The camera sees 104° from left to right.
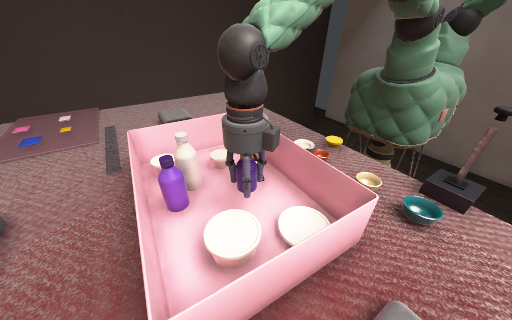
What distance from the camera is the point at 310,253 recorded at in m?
0.31

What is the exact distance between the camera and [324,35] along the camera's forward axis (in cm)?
224.2

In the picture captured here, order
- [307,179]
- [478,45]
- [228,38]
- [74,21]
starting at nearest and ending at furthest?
[228,38] → [307,179] → [74,21] → [478,45]

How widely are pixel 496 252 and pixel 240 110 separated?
1.931 ft

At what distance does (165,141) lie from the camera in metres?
0.65

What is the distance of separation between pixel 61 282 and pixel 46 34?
1503 millimetres

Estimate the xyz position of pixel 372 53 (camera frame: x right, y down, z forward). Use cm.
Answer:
(135.9, -124.2, 233.0)

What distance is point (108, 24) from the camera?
4.161 ft

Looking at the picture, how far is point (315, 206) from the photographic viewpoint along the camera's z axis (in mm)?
505

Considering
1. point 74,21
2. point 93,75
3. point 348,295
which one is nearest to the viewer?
point 348,295

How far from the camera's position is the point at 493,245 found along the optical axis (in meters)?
0.42

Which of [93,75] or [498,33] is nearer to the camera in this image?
[93,75]

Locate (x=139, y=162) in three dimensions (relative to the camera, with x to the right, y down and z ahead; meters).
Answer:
(-0.371, 0.008, 0.635)

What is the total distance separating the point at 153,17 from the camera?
137.2cm

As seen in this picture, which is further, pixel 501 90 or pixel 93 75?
pixel 501 90

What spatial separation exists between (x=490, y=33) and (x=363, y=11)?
1171 mm

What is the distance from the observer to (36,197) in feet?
1.74

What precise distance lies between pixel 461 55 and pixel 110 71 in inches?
75.22

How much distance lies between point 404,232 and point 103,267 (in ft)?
2.05

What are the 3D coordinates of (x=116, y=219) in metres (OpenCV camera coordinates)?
(-0.329, 0.140, 0.471)

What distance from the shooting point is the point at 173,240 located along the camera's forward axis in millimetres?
420

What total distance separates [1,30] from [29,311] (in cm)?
154.8

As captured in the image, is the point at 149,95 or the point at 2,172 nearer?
the point at 2,172
